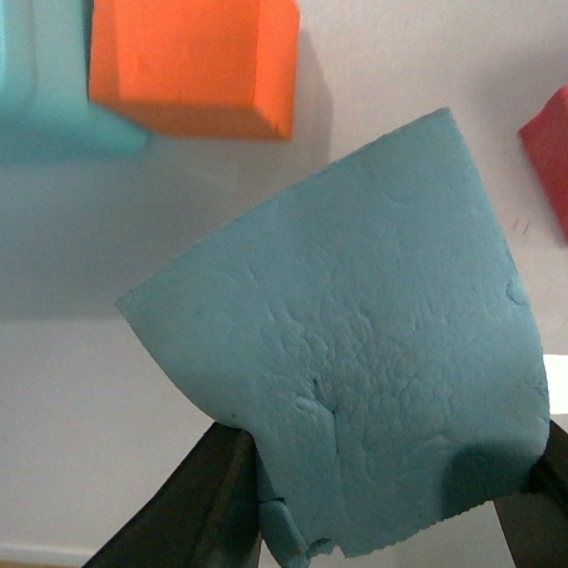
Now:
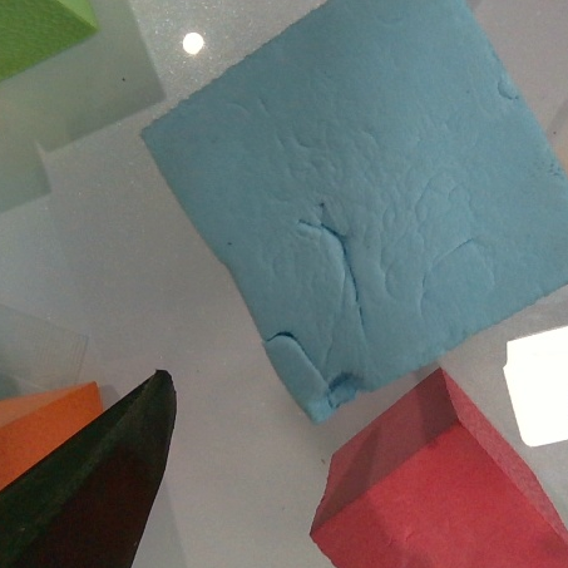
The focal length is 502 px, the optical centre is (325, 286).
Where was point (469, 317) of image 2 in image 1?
moved
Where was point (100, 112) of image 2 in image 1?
out of view
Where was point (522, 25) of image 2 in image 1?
out of view
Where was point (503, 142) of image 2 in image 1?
moved
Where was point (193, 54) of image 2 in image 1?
out of view
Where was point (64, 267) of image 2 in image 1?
out of view
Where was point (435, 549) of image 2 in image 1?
out of view
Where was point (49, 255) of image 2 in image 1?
out of view
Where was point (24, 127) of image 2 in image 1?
out of view
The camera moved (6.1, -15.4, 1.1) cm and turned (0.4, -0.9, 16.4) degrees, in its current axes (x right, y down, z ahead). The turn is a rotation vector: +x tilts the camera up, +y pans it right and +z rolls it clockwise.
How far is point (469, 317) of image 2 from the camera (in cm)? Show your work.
Match in image 1: it moved, so can't triangulate
Estimated depth ≈ 8.4 cm
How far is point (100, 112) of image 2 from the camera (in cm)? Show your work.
Match in image 1: out of view, so can't triangulate
Estimated depth ≈ 21.7 cm
